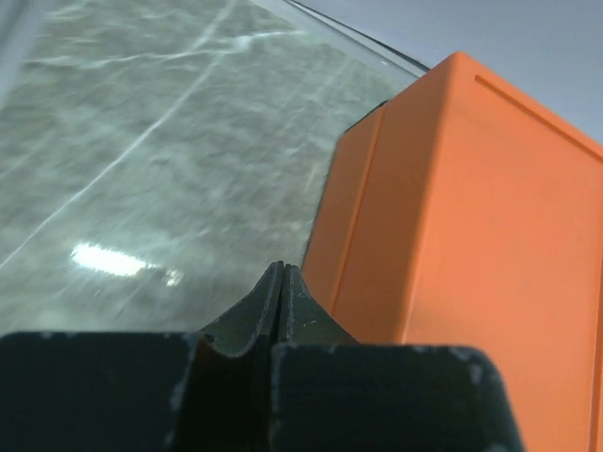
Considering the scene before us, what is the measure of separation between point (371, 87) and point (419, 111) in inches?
6.36

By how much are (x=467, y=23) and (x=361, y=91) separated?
11.8cm

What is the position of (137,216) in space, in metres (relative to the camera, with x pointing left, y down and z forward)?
(0.120, -0.009, 0.270)

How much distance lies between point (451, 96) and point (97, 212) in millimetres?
243

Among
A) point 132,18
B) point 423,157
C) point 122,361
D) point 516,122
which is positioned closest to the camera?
point 122,361

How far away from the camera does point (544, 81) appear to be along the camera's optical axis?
15.25 inches

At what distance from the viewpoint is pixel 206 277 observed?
0.283m

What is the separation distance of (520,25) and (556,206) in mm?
208

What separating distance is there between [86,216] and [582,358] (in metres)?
0.333

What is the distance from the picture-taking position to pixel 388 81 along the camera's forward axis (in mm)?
378

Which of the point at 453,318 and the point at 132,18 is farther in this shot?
the point at 132,18

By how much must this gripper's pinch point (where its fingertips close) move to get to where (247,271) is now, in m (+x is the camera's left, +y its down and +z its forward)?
(0.036, 0.017, 0.146)

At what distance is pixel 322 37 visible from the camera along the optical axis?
35.9cm

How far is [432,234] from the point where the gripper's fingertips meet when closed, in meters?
0.082

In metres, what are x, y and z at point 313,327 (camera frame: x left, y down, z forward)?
(-0.003, 0.022, 0.083)

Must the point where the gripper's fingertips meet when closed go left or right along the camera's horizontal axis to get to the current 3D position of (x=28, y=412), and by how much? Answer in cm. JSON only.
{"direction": "left", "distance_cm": 1.6}

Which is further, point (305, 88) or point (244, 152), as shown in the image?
point (305, 88)

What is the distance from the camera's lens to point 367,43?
0.388 metres

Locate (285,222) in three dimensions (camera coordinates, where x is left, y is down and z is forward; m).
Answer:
(0.013, -0.005, 0.314)

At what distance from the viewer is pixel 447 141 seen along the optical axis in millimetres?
197

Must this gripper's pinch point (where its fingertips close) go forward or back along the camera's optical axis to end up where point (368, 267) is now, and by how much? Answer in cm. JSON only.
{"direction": "forward", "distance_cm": 6.6}

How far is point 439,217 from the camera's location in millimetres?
188

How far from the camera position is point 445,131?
19.8cm

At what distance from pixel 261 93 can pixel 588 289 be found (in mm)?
281

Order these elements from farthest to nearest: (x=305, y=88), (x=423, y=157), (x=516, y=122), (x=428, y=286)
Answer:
(x=305, y=88) > (x=516, y=122) > (x=423, y=157) > (x=428, y=286)

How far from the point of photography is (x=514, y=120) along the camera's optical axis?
8.78 inches

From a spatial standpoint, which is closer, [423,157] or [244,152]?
[423,157]
